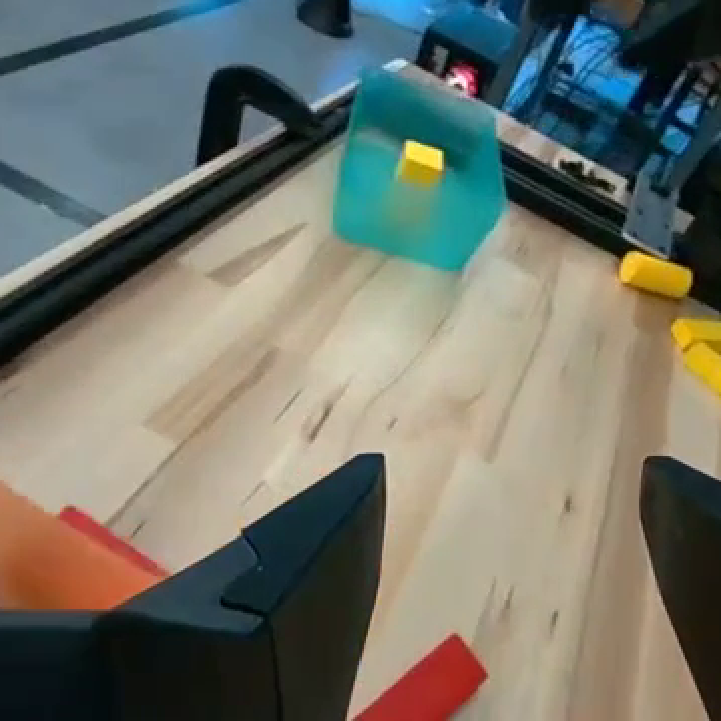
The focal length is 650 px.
The end effector reaches the yellow block at (420, 159) with its fingertips after moving 3.5cm to the left, 3.5cm up and 41.8cm forward.
